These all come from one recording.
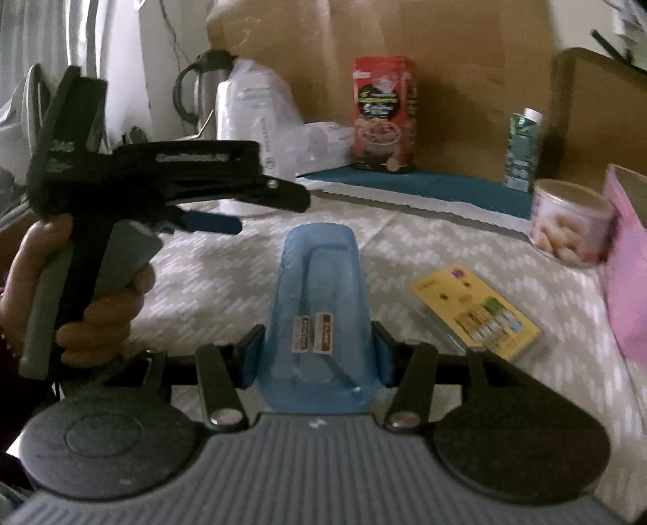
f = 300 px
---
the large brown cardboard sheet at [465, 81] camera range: 39cm
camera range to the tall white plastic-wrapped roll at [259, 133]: 28cm
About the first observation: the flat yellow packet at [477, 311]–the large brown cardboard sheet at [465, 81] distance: 44cm
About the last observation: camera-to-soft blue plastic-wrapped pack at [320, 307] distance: 12cm
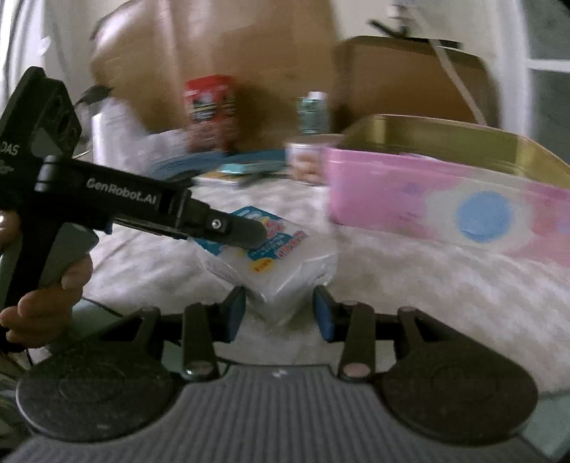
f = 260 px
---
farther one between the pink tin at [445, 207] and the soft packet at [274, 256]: the pink tin
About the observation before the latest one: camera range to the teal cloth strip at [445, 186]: 37cm
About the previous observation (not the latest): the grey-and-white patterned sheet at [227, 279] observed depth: 22cm
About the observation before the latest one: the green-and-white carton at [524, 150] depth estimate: 34cm
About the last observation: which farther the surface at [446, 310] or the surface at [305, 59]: the surface at [305, 59]
